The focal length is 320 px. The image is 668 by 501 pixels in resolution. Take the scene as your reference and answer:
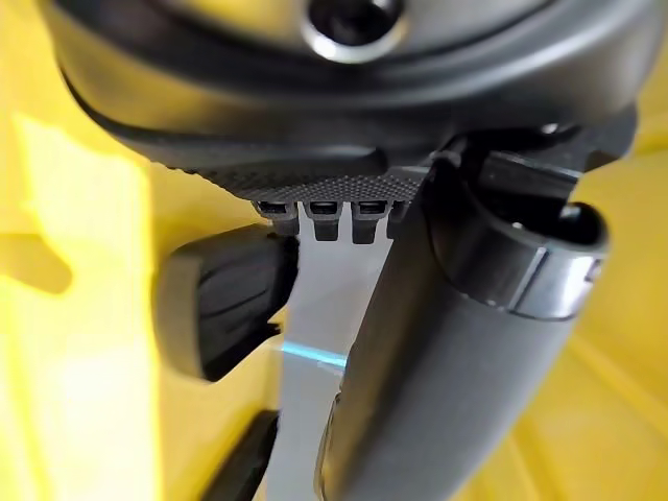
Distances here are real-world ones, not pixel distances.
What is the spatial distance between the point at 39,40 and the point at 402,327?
0.675 feet

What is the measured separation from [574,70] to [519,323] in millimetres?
40

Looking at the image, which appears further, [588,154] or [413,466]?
[413,466]

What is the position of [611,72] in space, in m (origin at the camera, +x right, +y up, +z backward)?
(0.036, 0.026, -0.043)

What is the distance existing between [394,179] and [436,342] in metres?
0.04

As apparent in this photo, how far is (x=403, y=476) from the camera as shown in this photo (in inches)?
2.93

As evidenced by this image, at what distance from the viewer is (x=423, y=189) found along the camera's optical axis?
2.50 inches

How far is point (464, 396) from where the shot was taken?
0.211 ft

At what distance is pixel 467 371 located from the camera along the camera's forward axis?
0.204ft

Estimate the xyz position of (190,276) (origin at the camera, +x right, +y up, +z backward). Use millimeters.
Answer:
(-135, -11, -269)

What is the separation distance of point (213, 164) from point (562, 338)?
76 mm

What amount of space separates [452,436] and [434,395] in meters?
0.01

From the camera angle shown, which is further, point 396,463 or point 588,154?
point 396,463

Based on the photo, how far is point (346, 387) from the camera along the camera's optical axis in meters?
0.08

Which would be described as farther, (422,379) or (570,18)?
(422,379)

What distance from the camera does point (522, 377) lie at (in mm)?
63

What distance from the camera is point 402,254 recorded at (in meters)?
0.07

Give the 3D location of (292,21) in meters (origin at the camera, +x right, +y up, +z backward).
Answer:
(-0.007, 0.031, -0.041)

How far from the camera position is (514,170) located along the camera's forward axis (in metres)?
0.05

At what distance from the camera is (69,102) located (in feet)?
0.53

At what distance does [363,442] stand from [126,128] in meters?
0.08
